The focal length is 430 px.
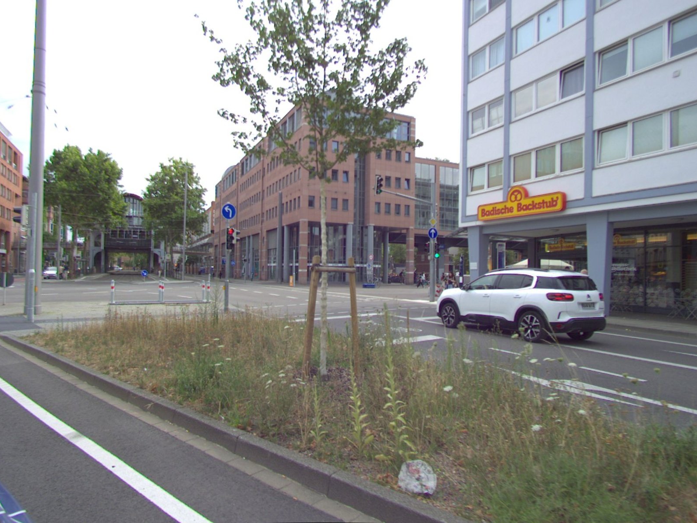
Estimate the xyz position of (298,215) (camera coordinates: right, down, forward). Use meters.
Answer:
(-5.67, -4.96, 48.21)

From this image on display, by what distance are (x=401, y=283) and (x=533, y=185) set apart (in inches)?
1754

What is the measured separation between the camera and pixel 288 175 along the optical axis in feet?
171

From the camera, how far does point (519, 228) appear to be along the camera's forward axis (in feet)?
65.0

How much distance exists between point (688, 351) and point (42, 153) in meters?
18.7

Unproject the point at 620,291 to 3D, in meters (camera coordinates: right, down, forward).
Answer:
(5.54, 0.59, 9.18)

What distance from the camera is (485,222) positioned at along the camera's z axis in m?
21.0

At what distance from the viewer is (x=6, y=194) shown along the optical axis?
227 feet

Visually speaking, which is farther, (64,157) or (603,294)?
(64,157)

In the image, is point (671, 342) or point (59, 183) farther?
point (59, 183)

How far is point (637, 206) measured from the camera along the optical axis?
15264 mm

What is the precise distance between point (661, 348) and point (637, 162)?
26.0 feet

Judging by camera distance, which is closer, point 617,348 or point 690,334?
point 617,348

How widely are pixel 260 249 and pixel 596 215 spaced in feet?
165

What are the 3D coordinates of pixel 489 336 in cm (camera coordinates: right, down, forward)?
(336, 175, 1062)

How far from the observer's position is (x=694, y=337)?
12.2m

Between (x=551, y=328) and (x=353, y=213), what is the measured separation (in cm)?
4073

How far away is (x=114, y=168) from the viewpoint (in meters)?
50.7

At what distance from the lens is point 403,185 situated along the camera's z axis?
52911mm

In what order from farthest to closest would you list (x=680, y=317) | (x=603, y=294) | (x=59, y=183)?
(x=59, y=183) → (x=680, y=317) → (x=603, y=294)

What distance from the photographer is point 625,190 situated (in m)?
15.3

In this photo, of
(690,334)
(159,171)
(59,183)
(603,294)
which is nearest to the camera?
(603,294)

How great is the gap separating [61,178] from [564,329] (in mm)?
55904
